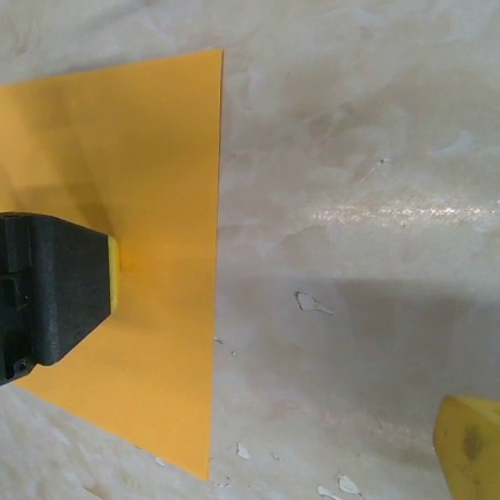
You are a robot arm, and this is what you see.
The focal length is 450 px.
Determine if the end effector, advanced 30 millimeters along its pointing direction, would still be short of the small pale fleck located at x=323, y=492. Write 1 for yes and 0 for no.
1
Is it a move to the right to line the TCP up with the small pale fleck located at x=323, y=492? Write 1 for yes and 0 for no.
1
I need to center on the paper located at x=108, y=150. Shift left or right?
Left
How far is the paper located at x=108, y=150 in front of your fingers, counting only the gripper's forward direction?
161 millimeters
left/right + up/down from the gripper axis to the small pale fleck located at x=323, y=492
Right: 45 millimeters; down: 95 millimeters
